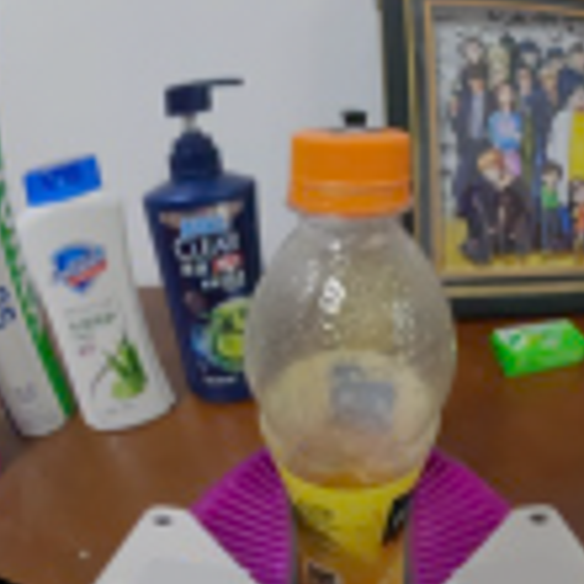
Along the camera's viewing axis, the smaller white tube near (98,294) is 11.9 inches out.
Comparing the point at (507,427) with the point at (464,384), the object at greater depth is the point at (464,384).
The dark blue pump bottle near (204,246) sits 12.0 inches from the camera.
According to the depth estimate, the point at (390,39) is 14.2 inches from the camera.
